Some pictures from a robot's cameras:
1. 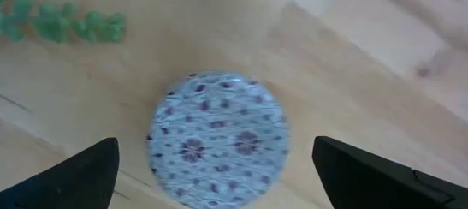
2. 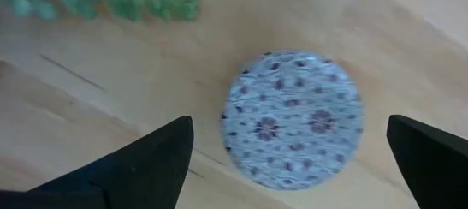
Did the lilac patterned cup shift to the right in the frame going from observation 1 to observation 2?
yes
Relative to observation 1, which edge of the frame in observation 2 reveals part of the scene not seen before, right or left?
left
